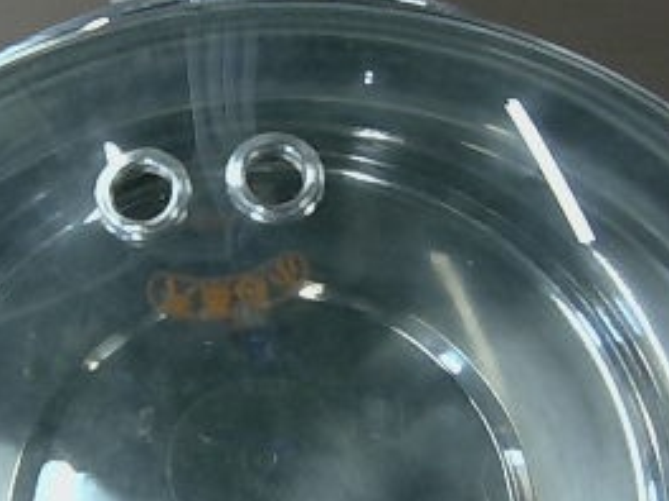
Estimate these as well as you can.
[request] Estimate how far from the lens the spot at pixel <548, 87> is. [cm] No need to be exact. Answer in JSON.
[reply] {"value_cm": 21}
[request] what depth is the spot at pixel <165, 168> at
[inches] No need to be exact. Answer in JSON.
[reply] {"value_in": 9}
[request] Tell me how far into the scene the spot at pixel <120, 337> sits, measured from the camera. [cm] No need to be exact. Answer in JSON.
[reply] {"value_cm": 28}
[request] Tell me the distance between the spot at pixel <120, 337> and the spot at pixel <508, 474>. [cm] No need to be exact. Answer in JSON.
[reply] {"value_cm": 10}
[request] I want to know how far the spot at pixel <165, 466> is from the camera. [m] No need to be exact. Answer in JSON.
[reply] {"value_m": 0.29}
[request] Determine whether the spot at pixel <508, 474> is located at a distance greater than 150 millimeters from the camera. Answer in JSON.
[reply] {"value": true}
